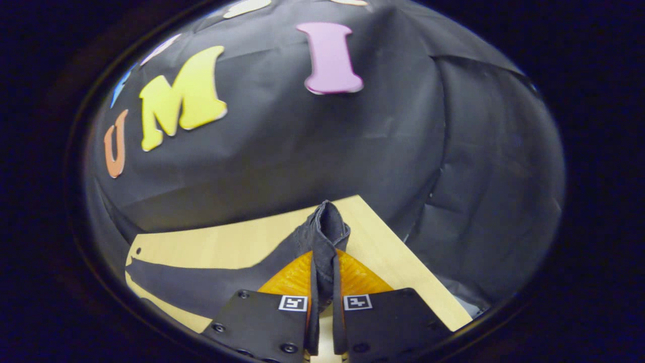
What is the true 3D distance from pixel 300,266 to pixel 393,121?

53.2cm

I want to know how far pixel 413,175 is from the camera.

57.4cm

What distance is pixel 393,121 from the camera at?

46.2cm

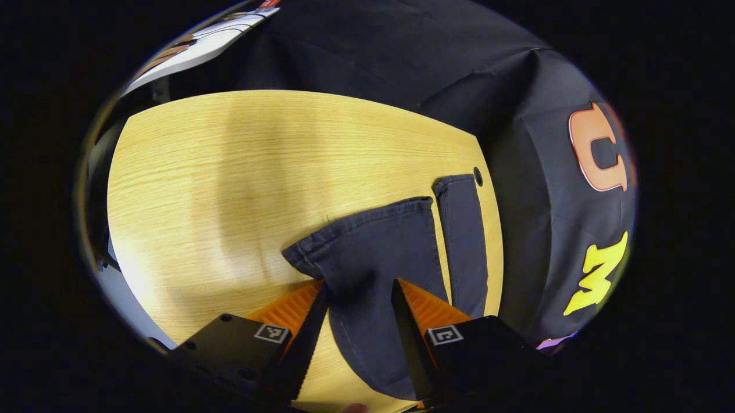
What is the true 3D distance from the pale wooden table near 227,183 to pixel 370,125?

18.0cm

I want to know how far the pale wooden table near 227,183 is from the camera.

11.9cm

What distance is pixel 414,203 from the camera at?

22.3cm

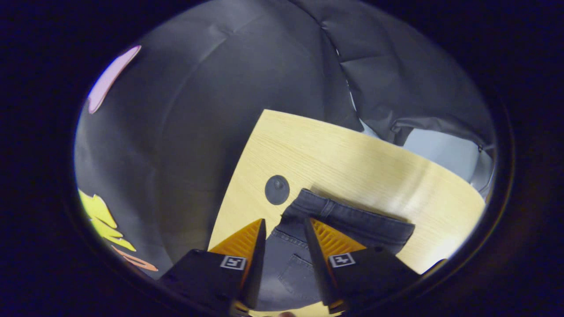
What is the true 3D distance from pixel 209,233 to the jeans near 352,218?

46.6cm

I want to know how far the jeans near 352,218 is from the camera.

14.4cm

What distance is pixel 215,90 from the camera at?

23.2cm

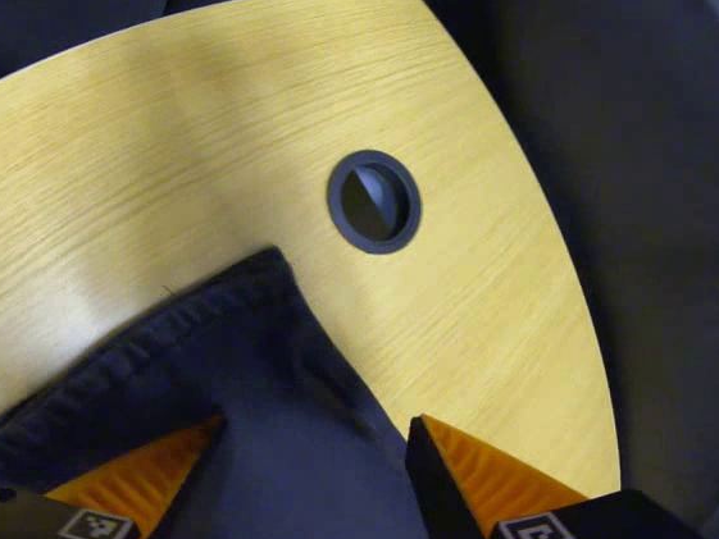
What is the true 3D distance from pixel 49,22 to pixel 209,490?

56.1cm

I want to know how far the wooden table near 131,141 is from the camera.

14.4cm

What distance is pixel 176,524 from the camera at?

7.9cm

